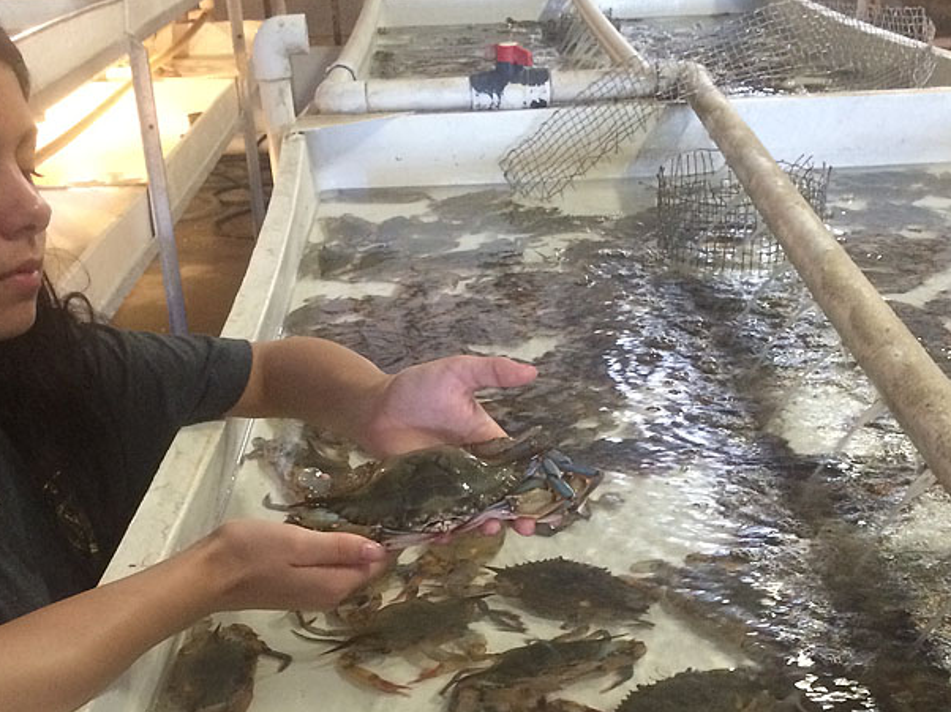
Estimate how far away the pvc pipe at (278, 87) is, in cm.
165.0
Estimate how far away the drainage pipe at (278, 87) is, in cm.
165.0
